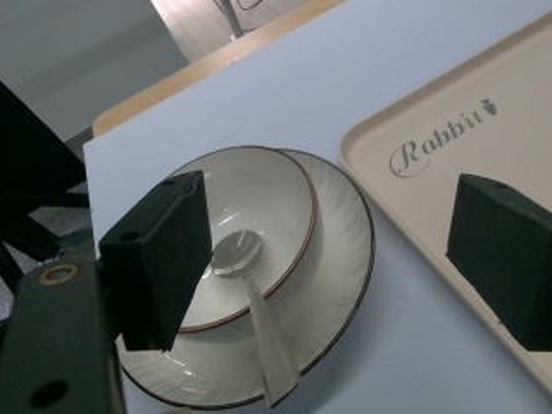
Which sits closer to the camera, the surface at 66,164 or the surface at 169,37, in this frame?
The surface at 66,164

The white ribbed plate at 332,285 or the surface at 313,90, which one's closer?
The white ribbed plate at 332,285

Depth reading at the surface at 178,371, in centimeters? A rough figure will do. Spell it out.
Twenty-one centimetres

The surface at 57,232: less than 80 centimetres from camera?
No

Estimate the true distance between the surface at 178,371 and the white ribbed plate at 332,285. (Unit: centimeters) A rough figure will do. Spell it out.
Ten centimetres

how far away is the surface at 112,100 from the surface at 254,363
(Unit: centimeters) A rough figure will do. Spell it out.
One hundred seventy-eight centimetres

What distance is there between the surface at 169,37 and the surface at 57,232, in centimeters? A rough figure will do. Spell it out.
Ninety-four centimetres

Estimate depth: the surface at 254,363. (Unit: centimeters) A rough figure will do. Spell it out.
Twenty centimetres

